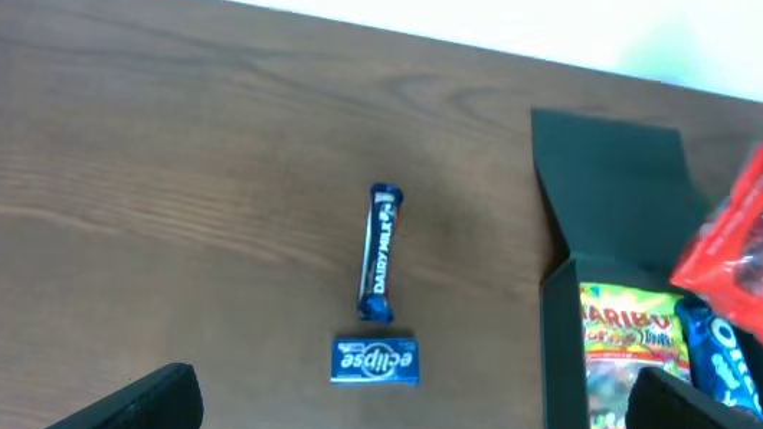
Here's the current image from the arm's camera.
**Determine whether the blue Oreo packet at (370,360) is narrower than 3 in. Yes or no?**
Yes.

**Give me the longest visible dimension of the blue Oreo packet at (370,360). Answer in a sentence.**
The actual length of the blue Oreo packet at (370,360) is close to 3.0 in.

**Depth of the blue Oreo packet at (370,360) from the viewer? Answer in a sentence.**
In this image, the depth of the blue Oreo packet at (370,360) is roughly 16.1 in.

